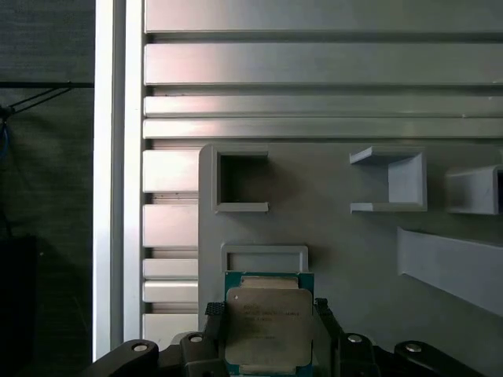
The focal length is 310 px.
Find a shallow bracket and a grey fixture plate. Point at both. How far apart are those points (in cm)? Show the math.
Shallow bracket: at (405, 161), depth ~ 19.7 cm
Grey fixture plate: at (310, 184), depth ~ 22.1 cm
Gap across the image ~ 5.8 cm
Depth gap = 22.1 - 19.7 = 2.4 cm
Straight-line distance = sqrt(gap across the image**2 + depth gap**2) = sqrt(5.8**2 + 2.4**2) = 6.3 cm
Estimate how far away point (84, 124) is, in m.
1.10
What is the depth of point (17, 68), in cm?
111.9
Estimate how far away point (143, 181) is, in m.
0.23
